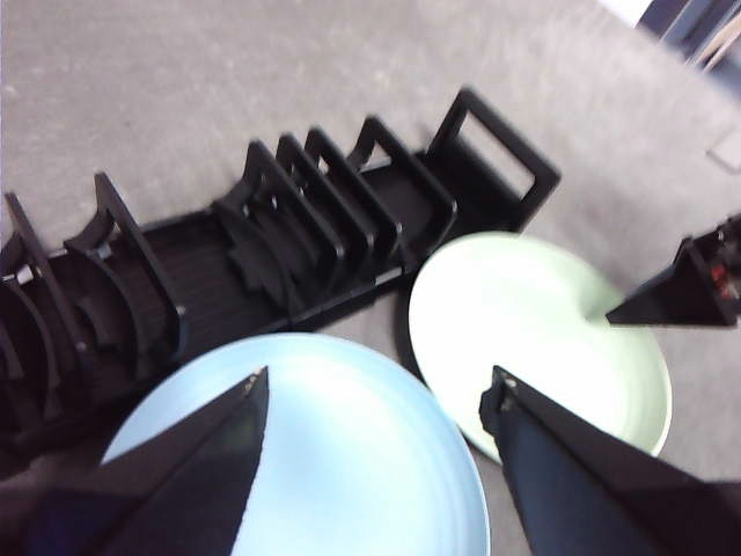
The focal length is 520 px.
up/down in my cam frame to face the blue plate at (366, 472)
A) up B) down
B
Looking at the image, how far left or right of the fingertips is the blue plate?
left 0.3 in
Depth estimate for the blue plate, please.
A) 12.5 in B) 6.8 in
A
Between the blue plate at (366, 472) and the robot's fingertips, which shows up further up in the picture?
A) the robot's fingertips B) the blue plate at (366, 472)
A
